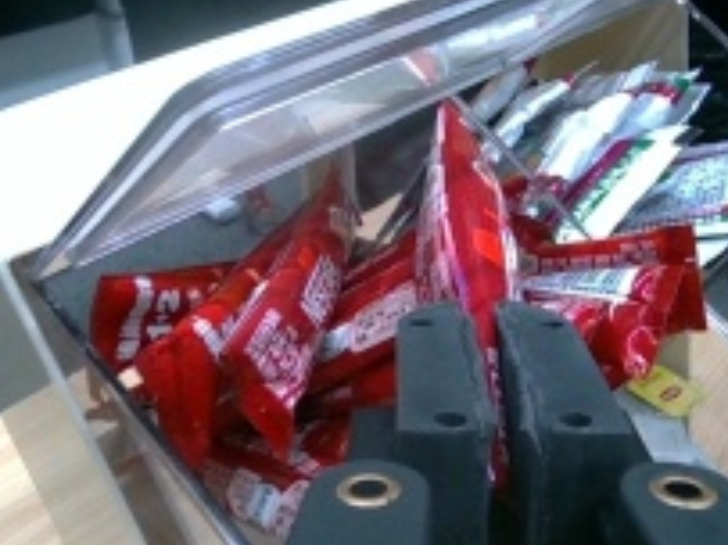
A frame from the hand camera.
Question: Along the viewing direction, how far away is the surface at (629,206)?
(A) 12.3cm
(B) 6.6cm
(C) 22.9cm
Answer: C

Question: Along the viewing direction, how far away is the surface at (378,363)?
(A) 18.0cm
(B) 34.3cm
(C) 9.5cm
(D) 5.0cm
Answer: A

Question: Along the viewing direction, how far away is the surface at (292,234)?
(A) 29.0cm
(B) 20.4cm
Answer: B

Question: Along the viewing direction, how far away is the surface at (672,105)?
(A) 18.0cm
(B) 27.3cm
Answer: B

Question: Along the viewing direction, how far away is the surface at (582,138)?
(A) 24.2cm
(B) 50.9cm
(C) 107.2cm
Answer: A

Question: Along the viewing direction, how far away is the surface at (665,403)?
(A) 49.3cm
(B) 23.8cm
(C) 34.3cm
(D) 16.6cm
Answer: C

